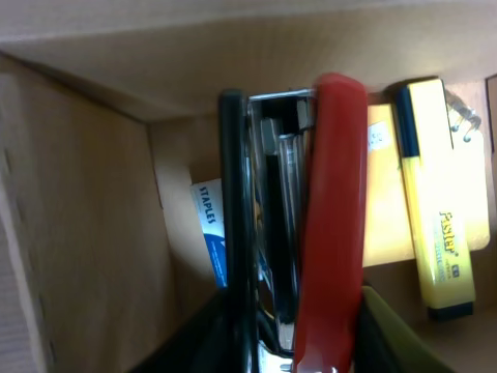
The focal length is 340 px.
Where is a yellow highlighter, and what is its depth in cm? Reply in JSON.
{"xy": [430, 175], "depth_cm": 15.6}
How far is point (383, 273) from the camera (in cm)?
17.7
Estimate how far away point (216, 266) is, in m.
0.151
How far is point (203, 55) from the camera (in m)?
0.089
